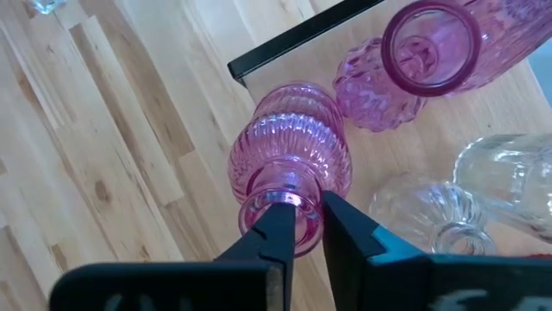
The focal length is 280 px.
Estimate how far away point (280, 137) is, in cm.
11.9
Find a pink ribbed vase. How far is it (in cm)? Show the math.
Pixel: (291, 155)
Edge pixels: (238, 136), (342, 195)
Apparent size = √((342 − 238)² + (195 − 136)²) = 120 px
Physical size ≈ 5.4 cm
Depth = focal length × physical size / apparent size = 280 × 5.4 / 120 = 12.6 cm
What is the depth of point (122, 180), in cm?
39.2
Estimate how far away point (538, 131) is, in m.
0.21
